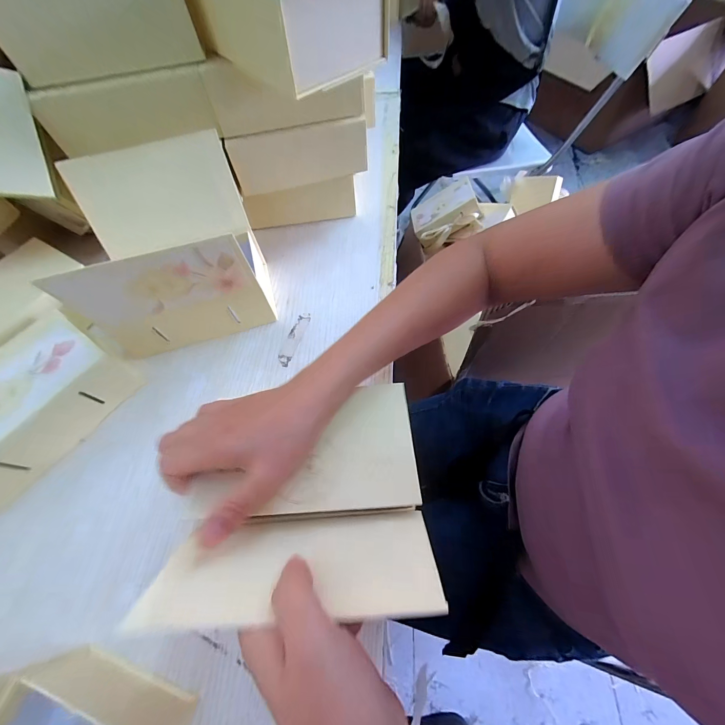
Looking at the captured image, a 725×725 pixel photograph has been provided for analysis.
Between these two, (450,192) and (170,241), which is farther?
(450,192)

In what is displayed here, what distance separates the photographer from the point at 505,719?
729 mm

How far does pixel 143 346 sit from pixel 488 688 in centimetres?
104.0

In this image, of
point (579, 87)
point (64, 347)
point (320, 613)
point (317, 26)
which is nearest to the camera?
point (320, 613)

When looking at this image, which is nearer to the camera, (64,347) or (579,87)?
(64,347)

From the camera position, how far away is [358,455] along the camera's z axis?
0.782 feet

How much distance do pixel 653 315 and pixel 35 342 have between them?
1.648 ft

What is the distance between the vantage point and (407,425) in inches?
9.82

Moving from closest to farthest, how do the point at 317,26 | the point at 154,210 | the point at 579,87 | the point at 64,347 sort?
the point at 317,26
the point at 64,347
the point at 154,210
the point at 579,87

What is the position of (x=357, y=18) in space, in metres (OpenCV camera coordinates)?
(-0.005, -0.293, 0.272)

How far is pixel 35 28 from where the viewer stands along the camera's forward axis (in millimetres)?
258

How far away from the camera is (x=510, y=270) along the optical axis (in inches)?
10.70

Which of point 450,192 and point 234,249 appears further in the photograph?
point 450,192

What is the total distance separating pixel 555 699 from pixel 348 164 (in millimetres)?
1163

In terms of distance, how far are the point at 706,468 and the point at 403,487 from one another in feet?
0.523

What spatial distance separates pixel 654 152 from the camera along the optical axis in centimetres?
164.9

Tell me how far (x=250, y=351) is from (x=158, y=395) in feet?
0.345

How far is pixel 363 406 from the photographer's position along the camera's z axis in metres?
0.258

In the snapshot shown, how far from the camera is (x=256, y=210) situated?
1.382ft

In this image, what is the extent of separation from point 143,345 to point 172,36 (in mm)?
281

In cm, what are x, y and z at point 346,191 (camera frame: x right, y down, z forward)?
(-2.2, -23.0, 42.9)

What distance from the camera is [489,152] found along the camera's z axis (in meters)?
0.947

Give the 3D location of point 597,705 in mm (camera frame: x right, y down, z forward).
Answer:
(529, 773, 720)
